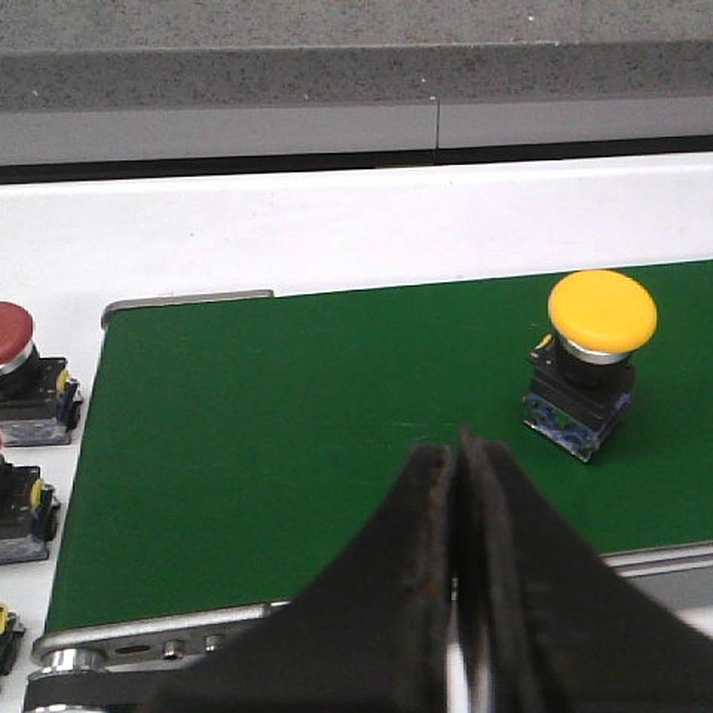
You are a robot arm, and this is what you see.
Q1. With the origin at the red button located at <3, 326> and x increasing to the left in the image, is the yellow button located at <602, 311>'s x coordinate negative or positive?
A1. Negative

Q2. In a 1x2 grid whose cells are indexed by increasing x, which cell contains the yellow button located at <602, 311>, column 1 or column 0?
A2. Column 1

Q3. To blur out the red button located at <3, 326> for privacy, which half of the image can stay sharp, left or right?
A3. Right

